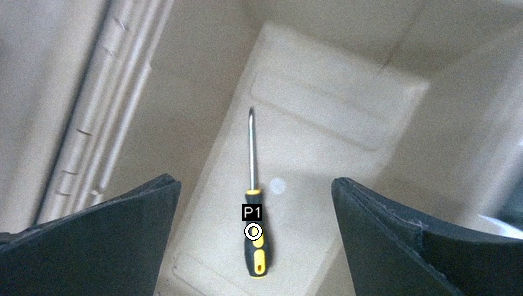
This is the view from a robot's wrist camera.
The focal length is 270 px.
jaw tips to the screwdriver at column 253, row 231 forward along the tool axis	1.5 inches
